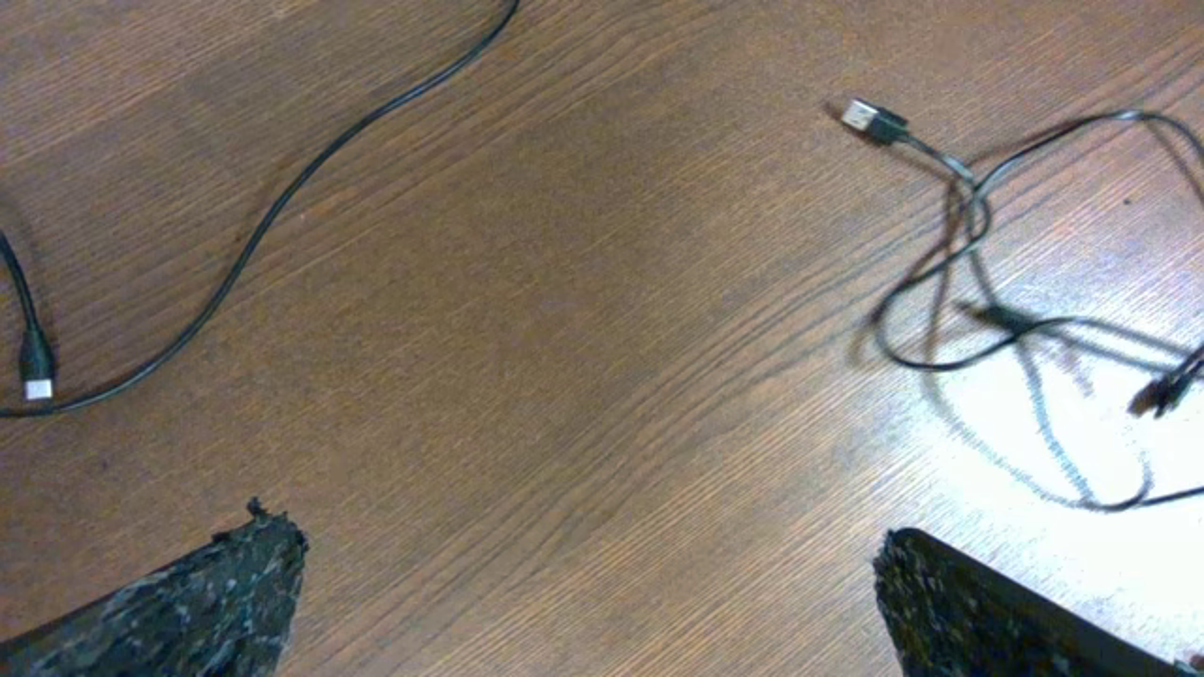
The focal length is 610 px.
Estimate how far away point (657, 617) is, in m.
0.276
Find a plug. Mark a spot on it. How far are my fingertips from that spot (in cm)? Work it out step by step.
Where the fingertips would meet: at (596, 555), depth ~ 9.5 cm
Plug: at (885, 125), depth ~ 30.5 cm
Forward = object depth - fingertip depth = 30.5 - 9.5 = 21.0 cm
Right of the fingertips ~ 14.3 cm
Down from the fingertips ~ -14.2 cm
Distance = sqrt(forward**2 + right**2 + down**2) = sqrt(21.0**2 + 14.3**2 + (-14.2)**2) = 29.1 cm
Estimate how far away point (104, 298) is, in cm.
26.2
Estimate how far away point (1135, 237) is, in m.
0.318
